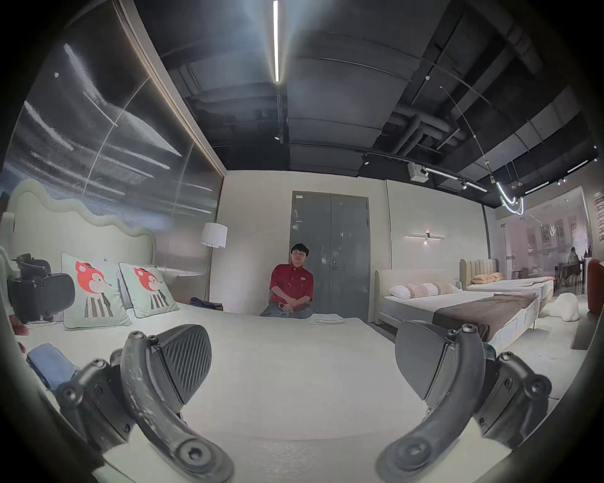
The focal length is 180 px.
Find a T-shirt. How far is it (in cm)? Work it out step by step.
Position in the image: (294, 280)
Endpoints: (271, 274), (313, 287)
Size in pixels = sqrt((313 - 271)^2 + (287 - 274)^2) = 44 px
Physical size ≈ 48.1 cm
Distance = focal length * physical size / size in pixels = 180 * 48.1 / 44 = 196.8 cm
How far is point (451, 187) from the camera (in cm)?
323.6
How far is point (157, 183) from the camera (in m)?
1.432
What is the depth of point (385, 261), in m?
3.027
